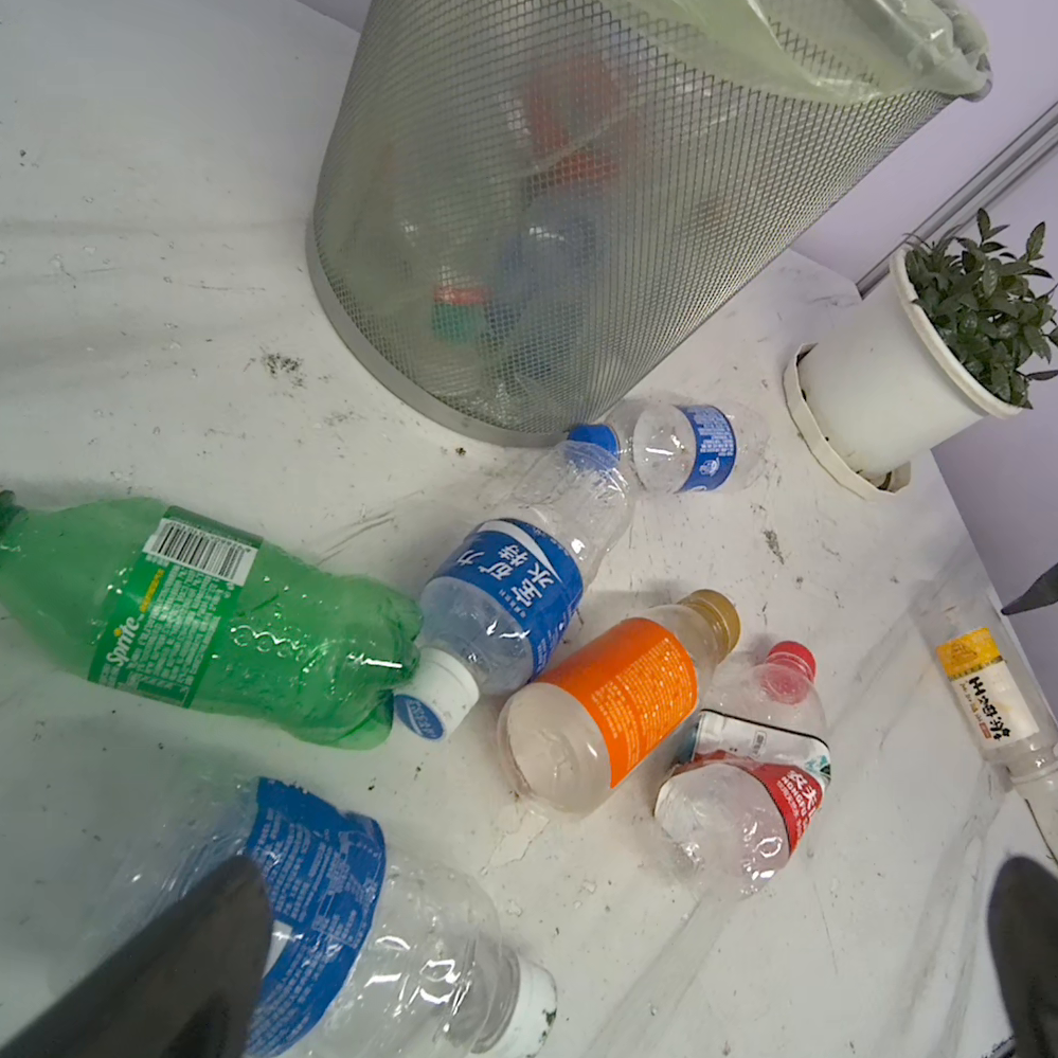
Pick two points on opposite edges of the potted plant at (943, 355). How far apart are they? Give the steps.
Actual size ≈ 14.8 cm
Endpoints: (895, 252), (975, 422)
Apparent size = sqrt((975 - 895)^2 + (422 - 252)^2) = 188 px
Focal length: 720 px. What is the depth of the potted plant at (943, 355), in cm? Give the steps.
Distance from the camera = focal length * actual size / apparent size = 720 * 14.8 / 188 = 56.7 cm
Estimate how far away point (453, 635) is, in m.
0.305
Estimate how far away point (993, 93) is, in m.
0.768
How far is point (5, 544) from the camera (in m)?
0.228
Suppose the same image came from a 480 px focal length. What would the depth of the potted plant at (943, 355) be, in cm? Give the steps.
Distance from the camera = focal length * actual size / apparent size = 480 * 14.8 / 188 = 37.8 cm
